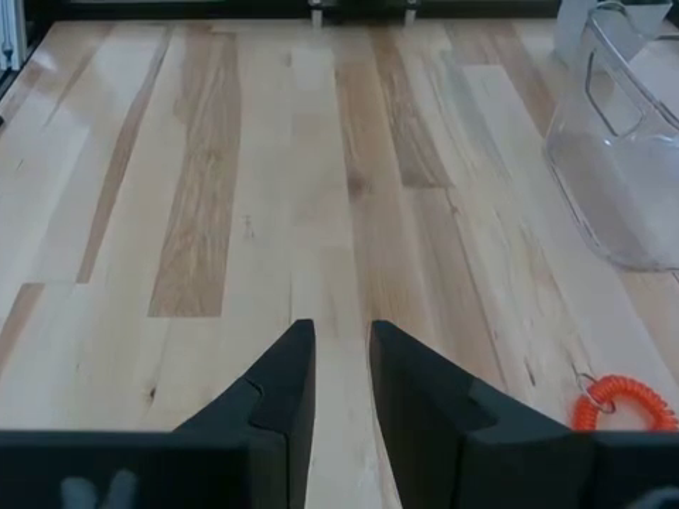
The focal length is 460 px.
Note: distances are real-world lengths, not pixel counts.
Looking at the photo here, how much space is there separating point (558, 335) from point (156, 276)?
0.26 meters

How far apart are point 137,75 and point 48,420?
0.35 meters

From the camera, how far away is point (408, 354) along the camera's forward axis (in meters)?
0.09

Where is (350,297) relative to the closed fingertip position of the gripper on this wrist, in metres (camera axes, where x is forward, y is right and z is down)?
(0.185, 0.005, 0.008)

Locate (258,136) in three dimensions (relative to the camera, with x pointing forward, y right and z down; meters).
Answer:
(0.392, -0.071, -0.102)

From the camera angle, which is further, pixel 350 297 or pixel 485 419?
pixel 350 297

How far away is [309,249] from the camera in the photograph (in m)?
0.32

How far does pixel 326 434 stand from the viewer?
0.24 metres

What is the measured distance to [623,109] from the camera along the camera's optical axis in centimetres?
29.2

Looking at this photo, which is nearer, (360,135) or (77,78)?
(360,135)

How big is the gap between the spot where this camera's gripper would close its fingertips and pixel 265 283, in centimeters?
19.3

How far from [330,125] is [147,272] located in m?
0.21

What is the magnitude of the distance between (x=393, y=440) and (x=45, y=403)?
9.05 inches

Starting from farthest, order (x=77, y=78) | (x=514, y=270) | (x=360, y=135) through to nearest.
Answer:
(x=77, y=78), (x=360, y=135), (x=514, y=270)

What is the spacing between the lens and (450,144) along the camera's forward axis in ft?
1.31

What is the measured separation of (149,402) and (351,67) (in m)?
0.38

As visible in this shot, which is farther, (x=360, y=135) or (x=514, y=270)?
(x=360, y=135)

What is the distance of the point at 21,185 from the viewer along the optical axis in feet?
1.10

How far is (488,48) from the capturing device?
512mm

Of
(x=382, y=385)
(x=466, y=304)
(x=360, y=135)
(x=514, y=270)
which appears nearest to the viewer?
(x=382, y=385)

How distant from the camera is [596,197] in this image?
1.210ft

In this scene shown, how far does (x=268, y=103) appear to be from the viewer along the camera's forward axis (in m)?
0.42

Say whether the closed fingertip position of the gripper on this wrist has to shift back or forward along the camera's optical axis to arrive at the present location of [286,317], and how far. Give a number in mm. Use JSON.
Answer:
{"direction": "forward", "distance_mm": 172}

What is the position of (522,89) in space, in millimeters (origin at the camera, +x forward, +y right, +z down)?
(462, 176, -160)

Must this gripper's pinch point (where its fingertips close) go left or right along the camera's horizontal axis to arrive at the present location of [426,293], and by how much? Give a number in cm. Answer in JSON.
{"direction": "right", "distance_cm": 5.4}

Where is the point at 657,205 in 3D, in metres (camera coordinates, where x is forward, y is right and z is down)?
(0.367, 0.239, -0.037)

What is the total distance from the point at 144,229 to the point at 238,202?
0.230 feet
